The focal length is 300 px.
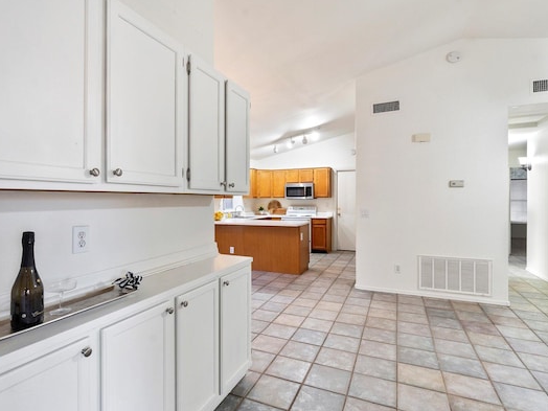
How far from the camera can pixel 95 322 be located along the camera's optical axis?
103cm

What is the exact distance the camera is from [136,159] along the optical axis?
134 cm

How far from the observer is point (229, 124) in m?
2.09

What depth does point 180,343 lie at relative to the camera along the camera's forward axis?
1.45 meters

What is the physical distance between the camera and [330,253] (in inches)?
292

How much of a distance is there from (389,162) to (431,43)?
1545 mm

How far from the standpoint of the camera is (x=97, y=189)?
46.2 inches

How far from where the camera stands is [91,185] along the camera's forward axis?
1.14m

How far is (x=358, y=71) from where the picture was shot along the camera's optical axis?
4273 millimetres

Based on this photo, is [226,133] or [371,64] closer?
[226,133]

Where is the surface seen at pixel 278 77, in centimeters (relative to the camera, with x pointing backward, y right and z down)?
(-390, 5, -165)

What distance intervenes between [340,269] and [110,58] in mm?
5247

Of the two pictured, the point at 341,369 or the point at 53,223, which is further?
the point at 341,369

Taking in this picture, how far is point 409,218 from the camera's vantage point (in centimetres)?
426

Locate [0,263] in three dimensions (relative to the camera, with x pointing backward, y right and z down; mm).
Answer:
(-1033, -994, 209)

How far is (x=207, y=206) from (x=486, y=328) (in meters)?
3.06

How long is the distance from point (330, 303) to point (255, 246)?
2.02 meters

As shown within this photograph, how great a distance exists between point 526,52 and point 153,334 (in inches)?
193

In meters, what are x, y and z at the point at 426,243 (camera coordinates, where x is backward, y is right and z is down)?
(-4.20, 2.01, 0.50)

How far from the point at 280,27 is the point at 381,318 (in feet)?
10.5

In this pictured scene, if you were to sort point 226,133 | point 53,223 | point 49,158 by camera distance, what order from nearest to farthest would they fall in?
point 49,158
point 53,223
point 226,133

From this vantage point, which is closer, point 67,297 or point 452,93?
point 67,297

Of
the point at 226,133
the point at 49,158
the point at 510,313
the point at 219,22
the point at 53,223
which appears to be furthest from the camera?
the point at 510,313
